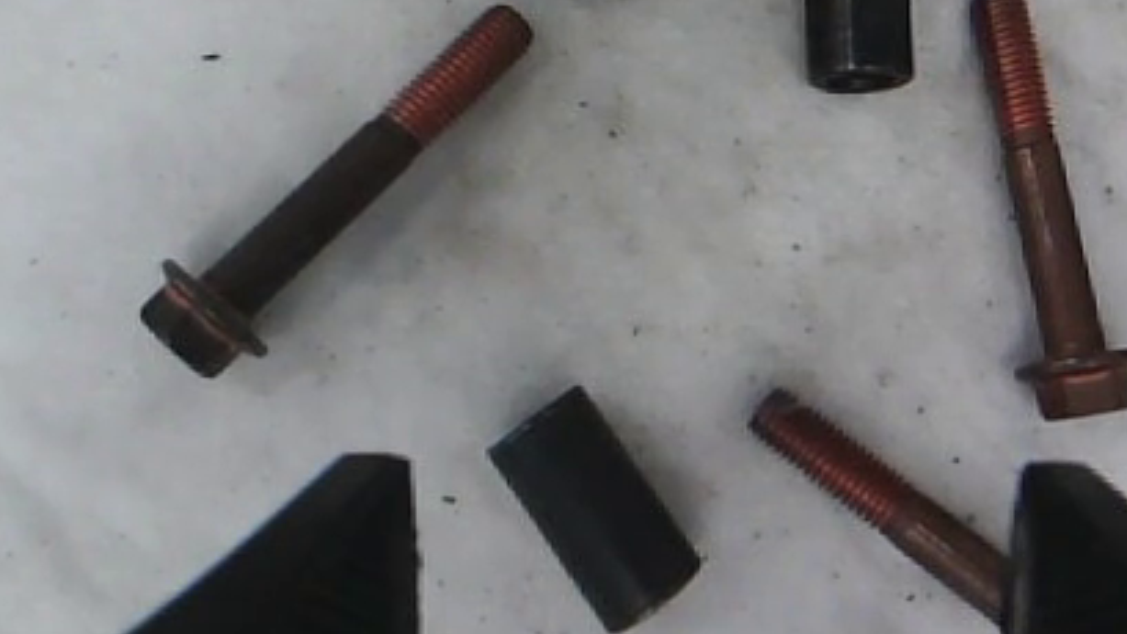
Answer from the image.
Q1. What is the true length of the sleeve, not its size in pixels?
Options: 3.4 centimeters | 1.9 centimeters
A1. 3.4 centimeters

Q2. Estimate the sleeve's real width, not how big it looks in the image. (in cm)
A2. 1.7 centimeters

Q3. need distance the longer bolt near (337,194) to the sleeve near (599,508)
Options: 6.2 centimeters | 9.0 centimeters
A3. 6.2 centimeters

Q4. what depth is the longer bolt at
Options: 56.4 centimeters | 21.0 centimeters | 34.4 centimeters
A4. 21.0 centimeters

